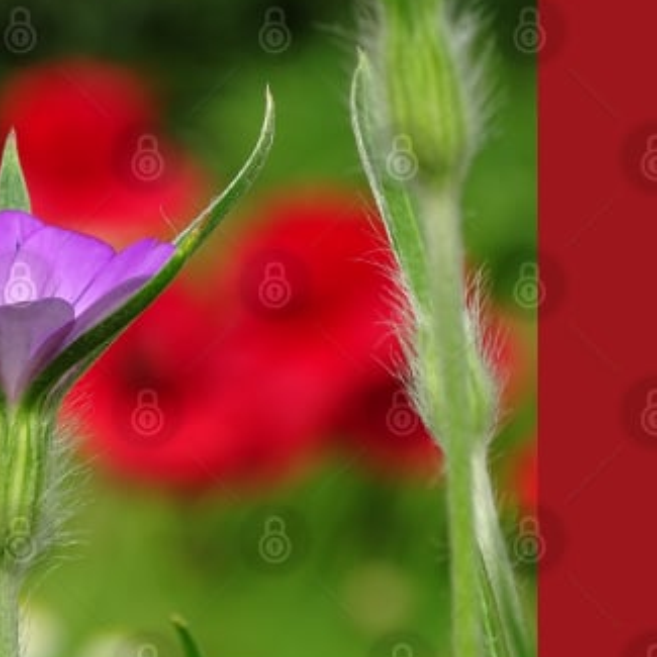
how far the blurred red poppy at pixel (263,356) from the corncockle flower at pixel (1,340)
Use inches. Tell me briefly.

About 8.6in.

Is the breadth of the blurred red poppy at pixel (263,356) smaller than 1in?

no

